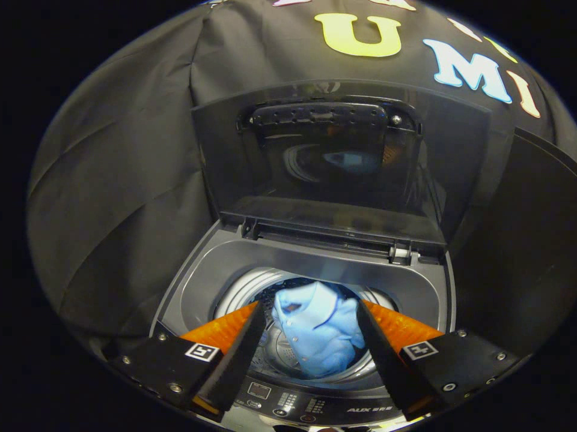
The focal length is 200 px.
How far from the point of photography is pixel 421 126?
0.132 m

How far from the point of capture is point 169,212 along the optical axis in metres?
0.601

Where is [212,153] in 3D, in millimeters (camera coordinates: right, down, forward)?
(-107, -98, 245)

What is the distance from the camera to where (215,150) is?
0.786 ft

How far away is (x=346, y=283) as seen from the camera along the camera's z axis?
0.862ft

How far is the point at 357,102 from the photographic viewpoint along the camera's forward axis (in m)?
0.142

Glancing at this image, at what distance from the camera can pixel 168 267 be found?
621 mm

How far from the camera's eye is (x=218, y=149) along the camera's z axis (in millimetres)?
237

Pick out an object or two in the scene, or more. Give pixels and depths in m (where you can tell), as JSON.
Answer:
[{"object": "lid", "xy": [345, 167], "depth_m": 0.192}, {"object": "washing machine", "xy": [443, 293], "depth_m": 0.158}, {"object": "blue shirt", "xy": [316, 332]}]

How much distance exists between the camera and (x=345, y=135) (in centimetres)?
16.9

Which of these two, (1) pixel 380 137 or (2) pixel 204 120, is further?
(2) pixel 204 120

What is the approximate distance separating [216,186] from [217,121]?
115 mm

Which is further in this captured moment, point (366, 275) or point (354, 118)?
point (366, 275)

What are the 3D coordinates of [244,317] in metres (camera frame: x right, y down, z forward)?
(-0.033, 0.080, 0.118)

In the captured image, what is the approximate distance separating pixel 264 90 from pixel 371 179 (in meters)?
0.156

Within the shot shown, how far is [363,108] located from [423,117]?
0.057 metres

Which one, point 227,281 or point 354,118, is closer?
point 354,118

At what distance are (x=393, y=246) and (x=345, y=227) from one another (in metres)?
0.069
